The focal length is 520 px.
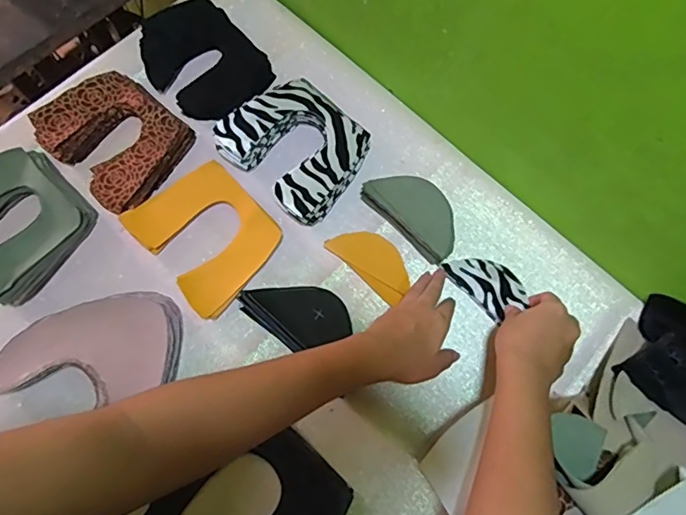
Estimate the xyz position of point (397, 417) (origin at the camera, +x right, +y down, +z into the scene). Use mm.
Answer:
(54, 161, 544)

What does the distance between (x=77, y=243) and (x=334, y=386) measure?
0.361m

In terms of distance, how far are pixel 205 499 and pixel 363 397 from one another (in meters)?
0.182

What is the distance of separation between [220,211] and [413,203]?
222 mm

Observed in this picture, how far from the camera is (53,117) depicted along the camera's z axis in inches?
23.93

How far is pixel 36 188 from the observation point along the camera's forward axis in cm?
58.1

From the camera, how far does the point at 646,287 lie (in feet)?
1.875

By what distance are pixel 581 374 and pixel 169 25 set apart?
63.4 centimetres

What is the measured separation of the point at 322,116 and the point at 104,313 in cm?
32.2

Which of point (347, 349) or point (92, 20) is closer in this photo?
point (347, 349)

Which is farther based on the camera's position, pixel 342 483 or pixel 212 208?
pixel 212 208

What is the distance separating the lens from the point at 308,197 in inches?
22.23

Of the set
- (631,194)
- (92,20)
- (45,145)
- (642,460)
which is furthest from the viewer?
(92,20)

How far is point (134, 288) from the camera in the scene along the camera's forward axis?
58.5 centimetres

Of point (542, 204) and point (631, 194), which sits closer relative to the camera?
point (631, 194)

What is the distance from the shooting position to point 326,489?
0.529 m

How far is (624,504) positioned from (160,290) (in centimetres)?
47.7

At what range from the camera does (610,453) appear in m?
0.458

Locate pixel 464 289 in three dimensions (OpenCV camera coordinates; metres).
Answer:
(0.133, 0.033, 0.584)

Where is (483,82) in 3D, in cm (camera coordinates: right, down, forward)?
(14.2, -18.0, 52.6)

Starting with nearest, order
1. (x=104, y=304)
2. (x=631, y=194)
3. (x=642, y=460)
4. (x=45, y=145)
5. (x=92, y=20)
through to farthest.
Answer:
(x=642, y=460)
(x=631, y=194)
(x=104, y=304)
(x=45, y=145)
(x=92, y=20)

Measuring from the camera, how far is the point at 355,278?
587 millimetres

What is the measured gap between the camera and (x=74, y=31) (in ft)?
2.309
